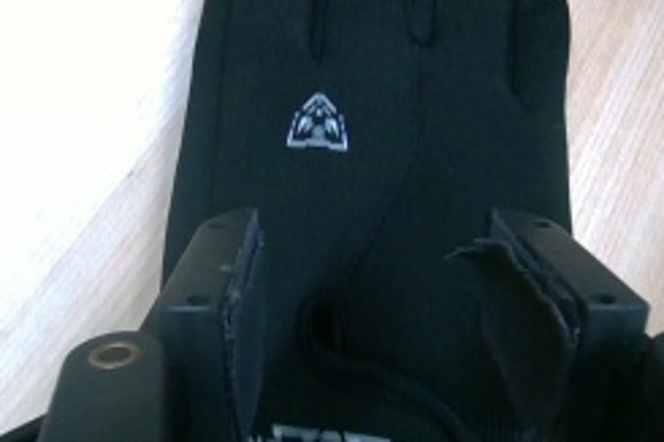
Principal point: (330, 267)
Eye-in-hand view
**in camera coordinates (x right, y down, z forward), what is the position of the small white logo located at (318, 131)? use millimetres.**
[-3, -32, 139]

